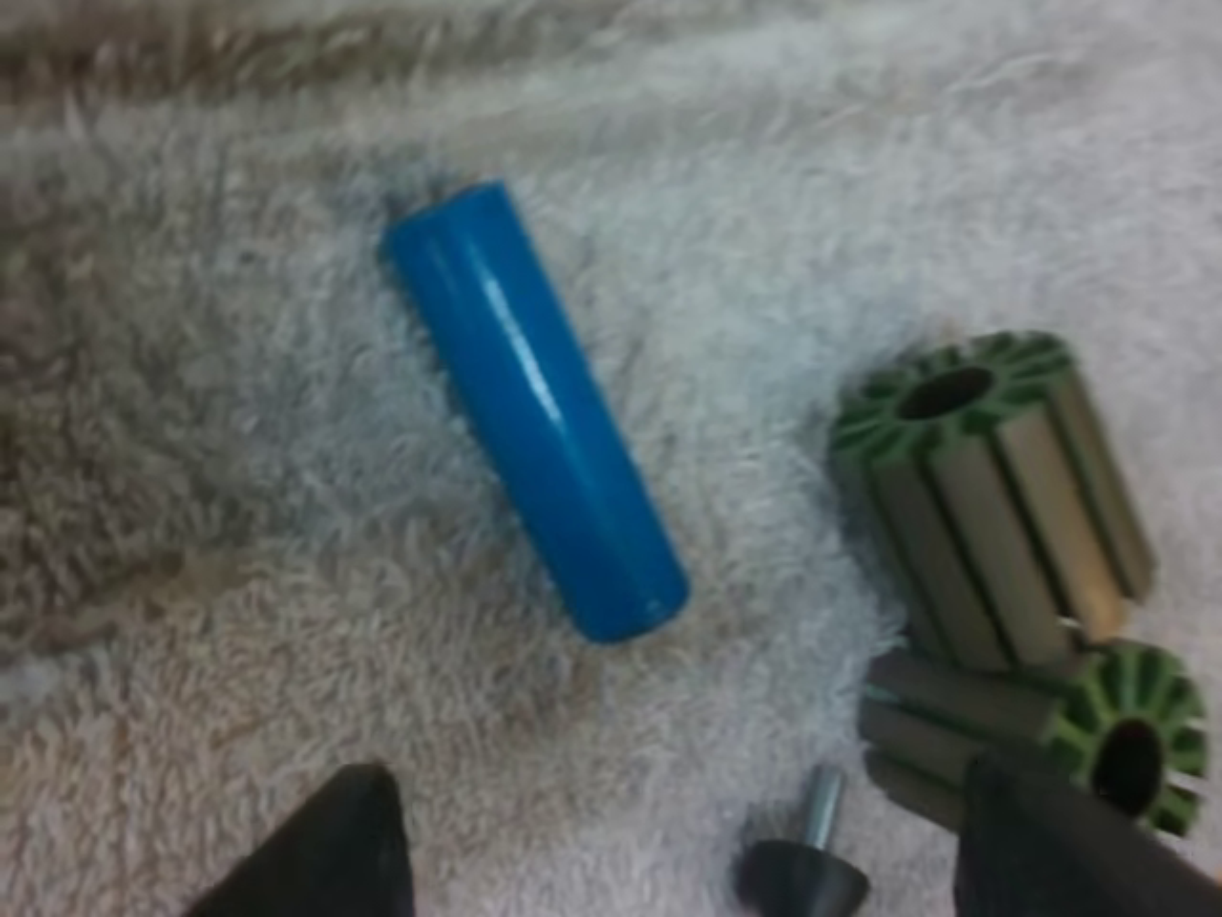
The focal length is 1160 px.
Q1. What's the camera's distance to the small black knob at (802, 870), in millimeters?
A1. 185 mm

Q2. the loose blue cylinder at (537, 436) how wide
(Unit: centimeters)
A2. 1.7 cm

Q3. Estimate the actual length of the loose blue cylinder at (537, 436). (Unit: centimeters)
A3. 6.4 cm

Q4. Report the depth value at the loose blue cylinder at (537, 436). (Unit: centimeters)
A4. 15.5 cm

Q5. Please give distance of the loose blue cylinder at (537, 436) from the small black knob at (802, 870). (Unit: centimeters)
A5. 8.4 cm

